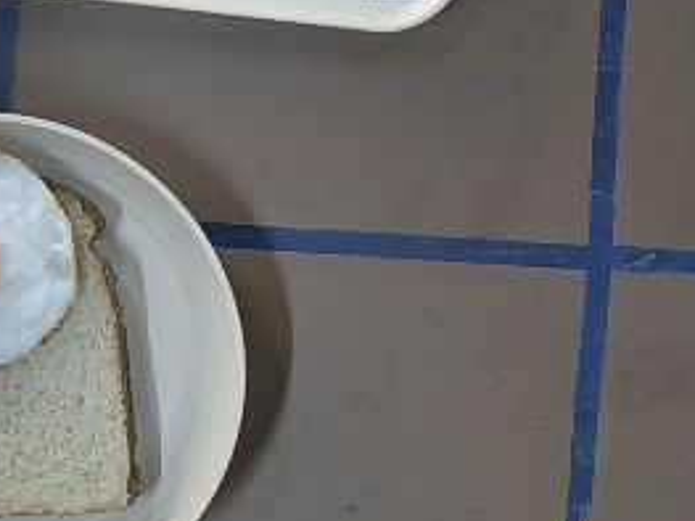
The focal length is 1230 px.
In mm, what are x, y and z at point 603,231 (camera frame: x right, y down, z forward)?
(103, -12, 487)

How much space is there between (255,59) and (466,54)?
85 millimetres

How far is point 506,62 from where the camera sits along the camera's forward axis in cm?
48.5

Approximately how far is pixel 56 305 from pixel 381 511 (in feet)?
0.502

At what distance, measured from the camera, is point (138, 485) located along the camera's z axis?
51.2cm

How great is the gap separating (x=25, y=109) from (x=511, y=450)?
0.787 feet

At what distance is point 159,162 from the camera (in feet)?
1.655

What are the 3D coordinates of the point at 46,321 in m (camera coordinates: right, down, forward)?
(-0.115, 0.023, 0.489)

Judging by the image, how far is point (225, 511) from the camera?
0.514m

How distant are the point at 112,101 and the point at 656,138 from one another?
219 mm

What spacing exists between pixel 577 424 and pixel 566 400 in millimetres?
11

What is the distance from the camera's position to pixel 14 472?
50.2 centimetres

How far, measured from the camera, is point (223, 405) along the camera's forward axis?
48.7cm

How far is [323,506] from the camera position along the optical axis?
0.510m

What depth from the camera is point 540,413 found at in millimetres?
497

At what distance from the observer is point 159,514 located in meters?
0.503

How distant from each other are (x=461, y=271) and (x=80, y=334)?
0.497 feet

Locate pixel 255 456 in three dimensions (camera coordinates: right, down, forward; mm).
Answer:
(-37, 80, 511)
